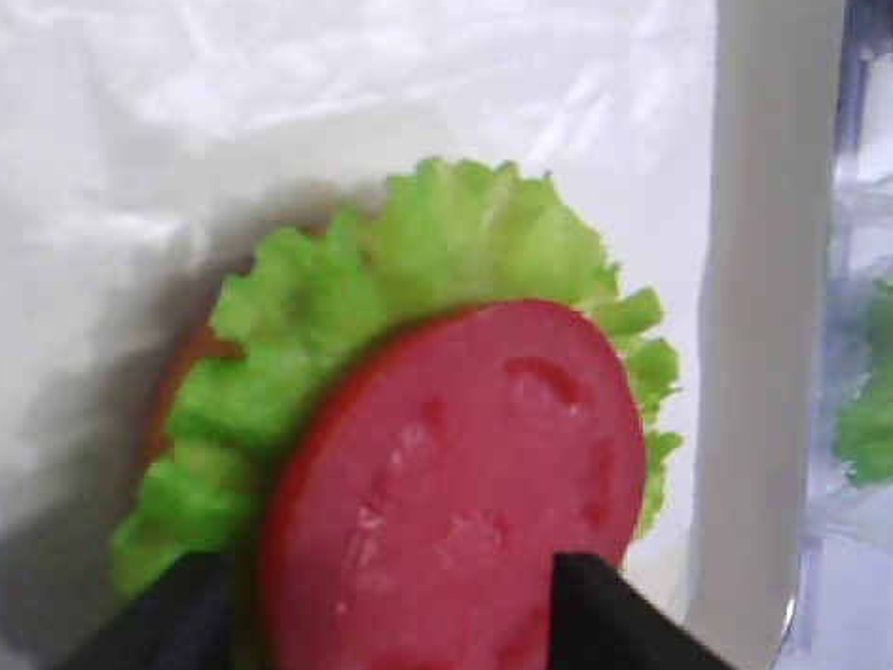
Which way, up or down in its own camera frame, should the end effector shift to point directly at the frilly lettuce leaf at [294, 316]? up
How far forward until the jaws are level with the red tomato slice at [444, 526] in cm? 3.0
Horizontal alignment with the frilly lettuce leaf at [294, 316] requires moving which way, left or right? left
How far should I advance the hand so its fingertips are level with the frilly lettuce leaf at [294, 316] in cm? 2.6
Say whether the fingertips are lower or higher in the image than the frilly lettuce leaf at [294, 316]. lower
